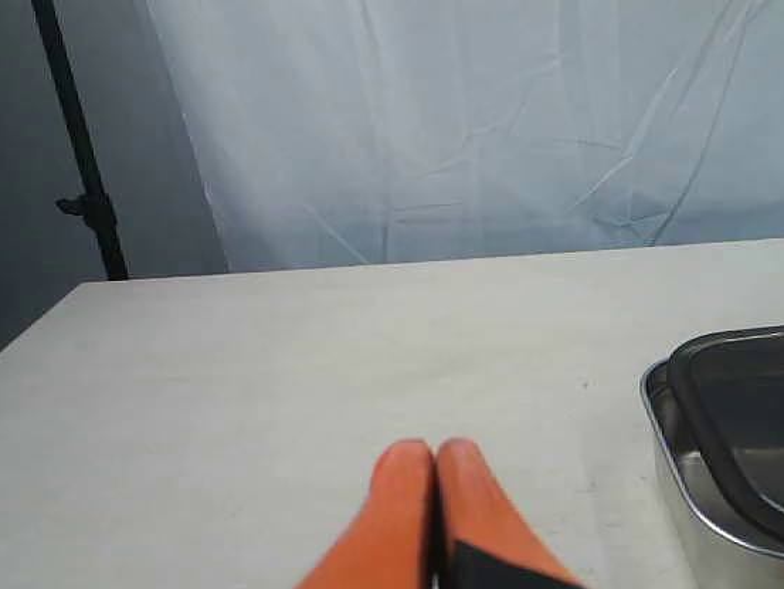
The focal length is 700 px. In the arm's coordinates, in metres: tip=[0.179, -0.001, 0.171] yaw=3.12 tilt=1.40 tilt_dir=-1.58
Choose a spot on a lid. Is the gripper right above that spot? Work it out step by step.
Lid: pixel (779, 400)
Spot straight below the gripper: below the picture
Gap right in the picture: about 0.191 m
Gap up in the picture: about 0.234 m
Picture right, in the arm's axes = (cos(yaw), sin(yaw)) = (cos(3.12), sin(3.12)) = (-1.000, 0.022)
Picture up, in the arm's axes = (-sin(yaw), cos(yaw)) = (-0.022, -1.000)
Move = gap right * picture right + gap up * picture up = 0.191 * (-1.000, 0.022) + 0.234 * (-0.022, -1.000) = (-0.196, -0.230) m
Goal = tip + move = (0.179, -0.001) + (-0.196, -0.230) = (-0.017, -0.231) m
Distance to move = sqrt((-0.196)^2 + (-0.230)^2) = 0.302 m
Lined up (within 0.02 m)? 0.302 >= 0.02, so no
